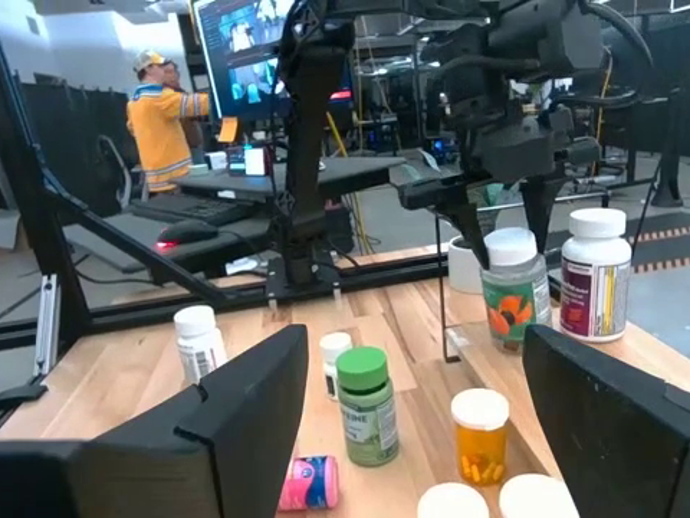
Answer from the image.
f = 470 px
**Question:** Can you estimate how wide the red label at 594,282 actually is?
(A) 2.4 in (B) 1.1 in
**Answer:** (A) 2.4 in

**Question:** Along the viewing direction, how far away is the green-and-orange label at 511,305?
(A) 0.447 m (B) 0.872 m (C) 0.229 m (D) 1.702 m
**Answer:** (A) 0.447 m

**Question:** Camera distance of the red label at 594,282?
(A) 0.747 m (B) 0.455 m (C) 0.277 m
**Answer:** (B) 0.455 m

